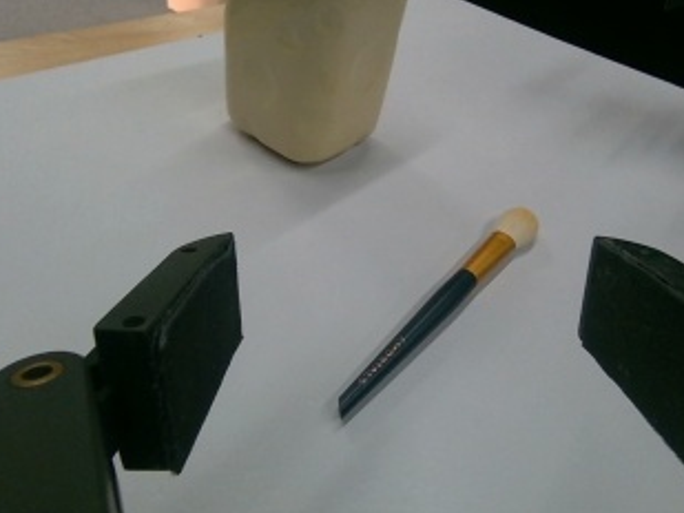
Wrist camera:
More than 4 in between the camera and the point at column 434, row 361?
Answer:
yes
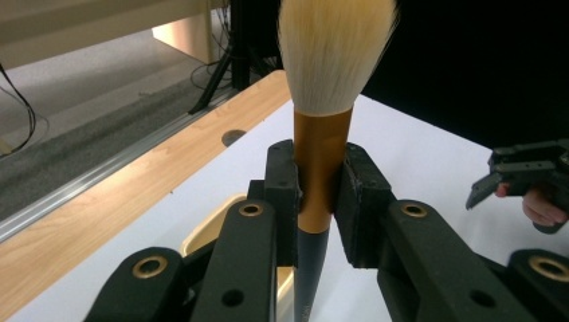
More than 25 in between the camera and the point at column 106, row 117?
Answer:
yes
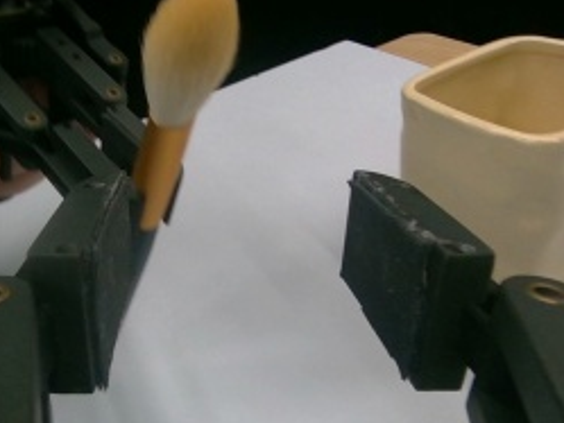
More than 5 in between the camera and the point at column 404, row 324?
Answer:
no
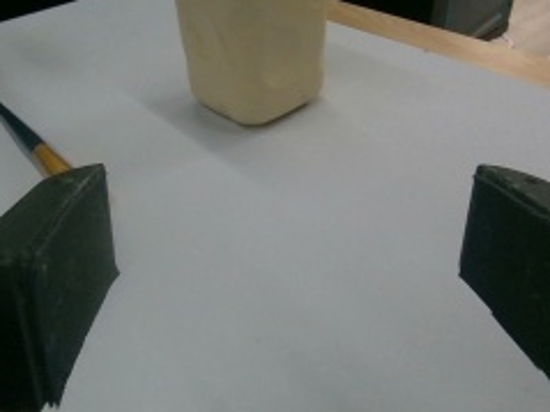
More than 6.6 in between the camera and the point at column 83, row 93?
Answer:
yes
